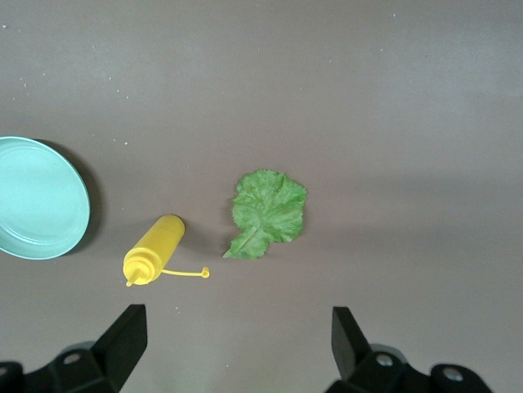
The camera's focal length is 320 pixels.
Width-wise, the lettuce leaf near (268,211) comes in at 0.112m.
The yellow bottle near (154,250) lies at roughly 0.395m from the camera.
